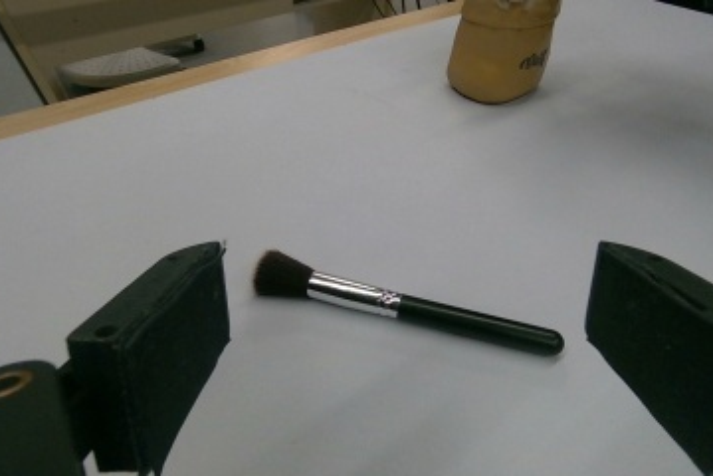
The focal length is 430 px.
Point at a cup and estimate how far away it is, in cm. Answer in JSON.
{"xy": [502, 52], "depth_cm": 32.6}
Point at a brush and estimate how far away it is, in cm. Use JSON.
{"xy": [408, 310], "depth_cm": 20.0}
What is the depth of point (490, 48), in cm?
32.7
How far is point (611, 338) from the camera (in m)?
0.09
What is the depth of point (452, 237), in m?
0.24
